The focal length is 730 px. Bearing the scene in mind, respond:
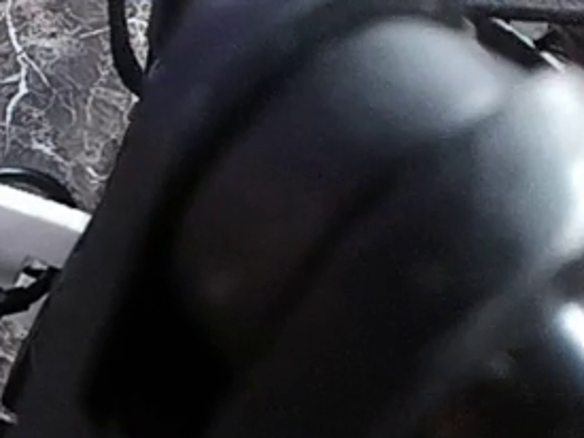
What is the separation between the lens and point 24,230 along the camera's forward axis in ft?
0.541

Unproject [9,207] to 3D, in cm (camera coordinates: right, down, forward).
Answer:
(-6.6, -0.3, 16.2)

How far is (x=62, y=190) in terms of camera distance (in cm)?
18.7

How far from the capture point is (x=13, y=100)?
0.490 metres

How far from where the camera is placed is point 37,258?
0.170 metres

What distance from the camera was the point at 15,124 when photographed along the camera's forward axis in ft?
1.553

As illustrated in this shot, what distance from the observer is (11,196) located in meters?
0.163

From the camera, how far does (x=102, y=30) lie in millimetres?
590

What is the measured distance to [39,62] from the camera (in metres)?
0.530

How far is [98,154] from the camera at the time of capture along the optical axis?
0.475 m
